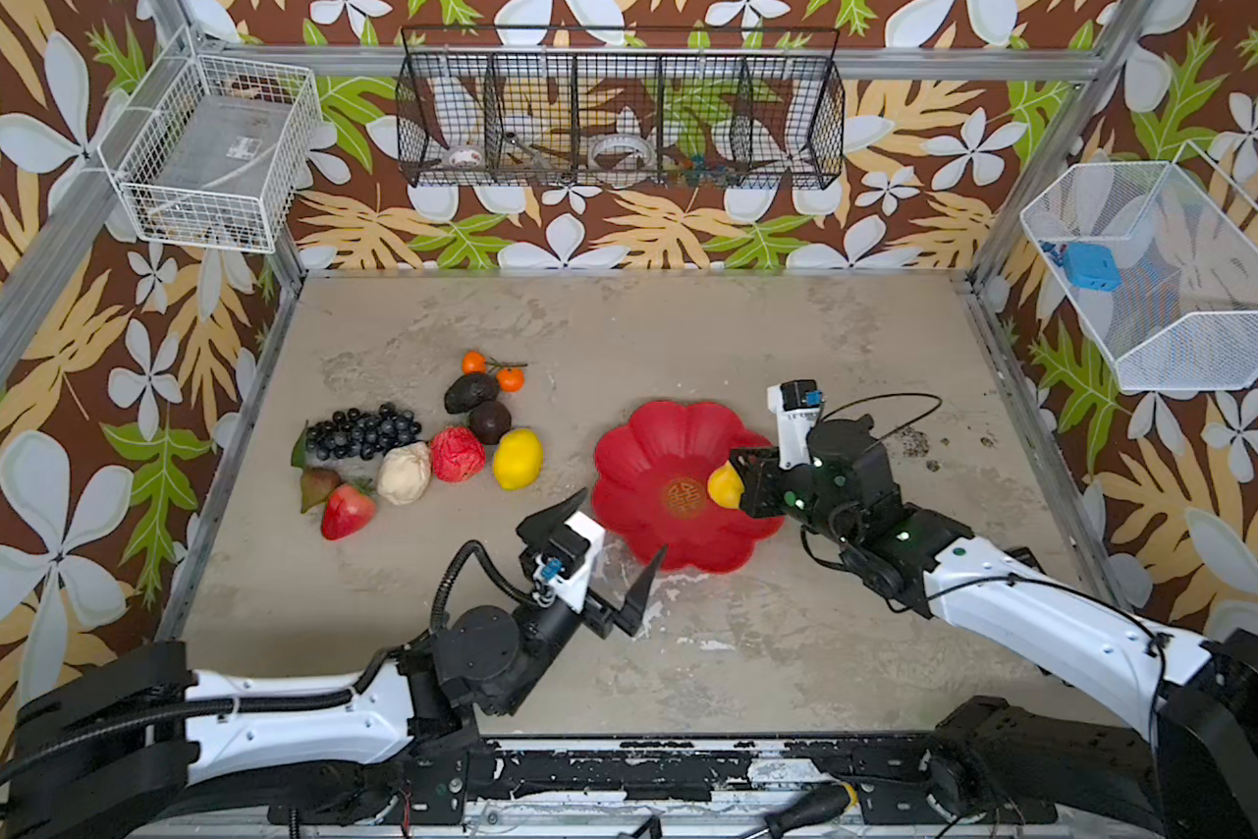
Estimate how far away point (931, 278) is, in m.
1.25
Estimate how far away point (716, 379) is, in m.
1.08
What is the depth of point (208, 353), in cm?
101.3
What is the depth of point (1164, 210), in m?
0.86
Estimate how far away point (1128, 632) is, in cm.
47.9
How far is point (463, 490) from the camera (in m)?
0.96
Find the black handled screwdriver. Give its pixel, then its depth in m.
(816, 806), 0.726 m
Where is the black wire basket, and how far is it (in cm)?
(765, 103), 98.1 cm
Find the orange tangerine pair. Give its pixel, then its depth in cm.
(511, 376), 105.8 cm
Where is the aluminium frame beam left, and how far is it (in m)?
(18, 319), 0.624 m
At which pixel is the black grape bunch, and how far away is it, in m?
(350, 433), 0.974 m
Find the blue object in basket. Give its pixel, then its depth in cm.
(1087, 265), 87.4 cm
